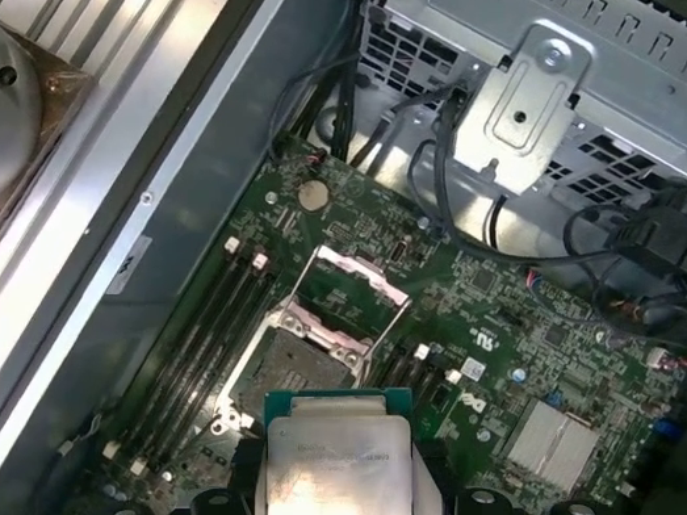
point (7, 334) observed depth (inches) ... 13.8
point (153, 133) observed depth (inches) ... 7.5
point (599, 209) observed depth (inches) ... 13.2
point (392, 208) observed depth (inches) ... 13.6
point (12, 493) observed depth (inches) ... 9.6
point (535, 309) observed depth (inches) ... 13.5
